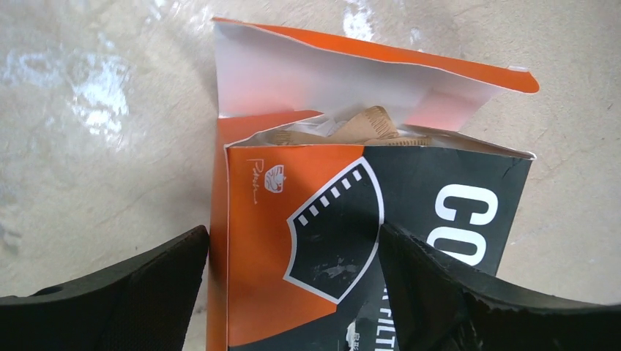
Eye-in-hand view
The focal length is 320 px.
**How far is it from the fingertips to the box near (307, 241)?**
approximately 0.014 metres

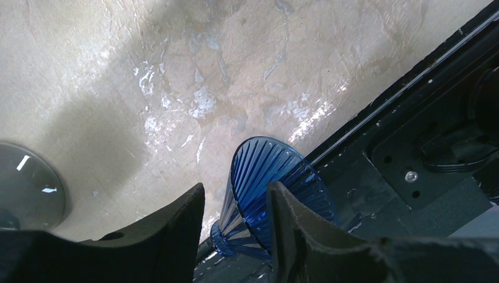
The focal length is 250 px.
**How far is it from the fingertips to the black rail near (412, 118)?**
approximately 0.138 metres

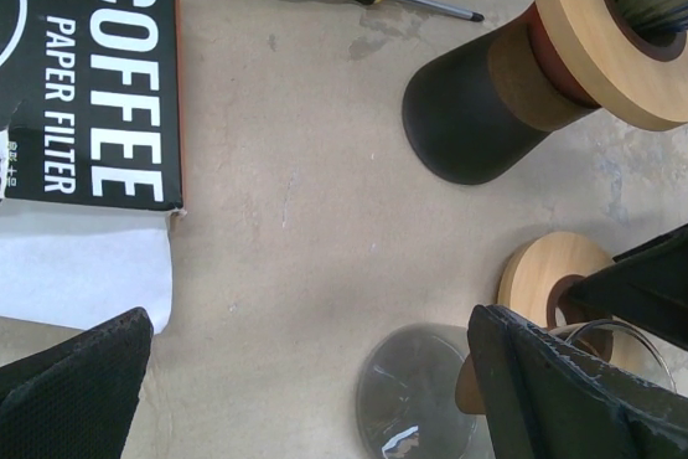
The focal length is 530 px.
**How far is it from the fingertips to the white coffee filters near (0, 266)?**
approximately 0.128 metres

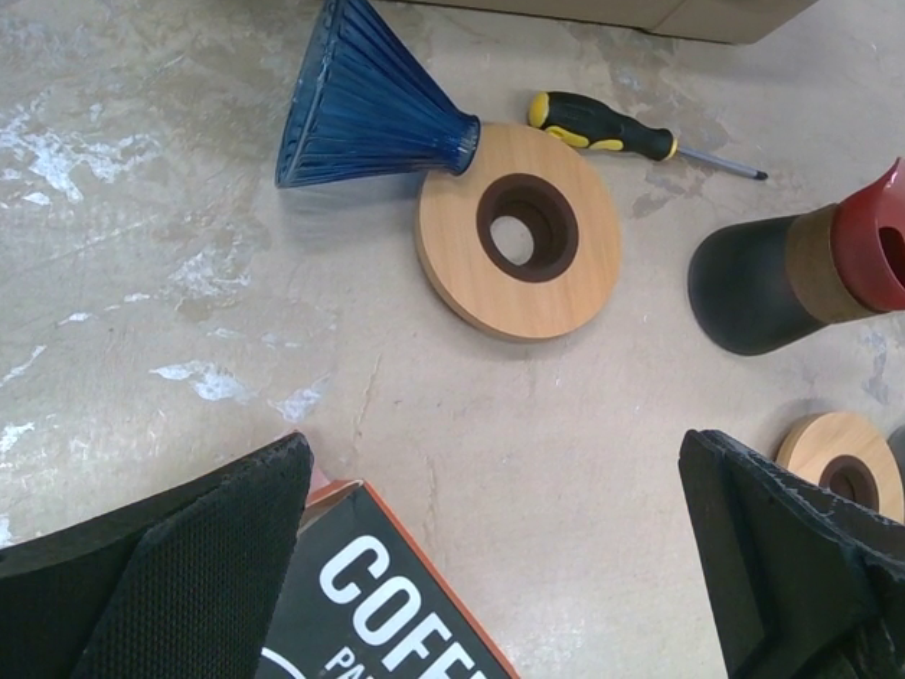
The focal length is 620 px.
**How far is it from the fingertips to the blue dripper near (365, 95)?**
approximately 0.175 metres

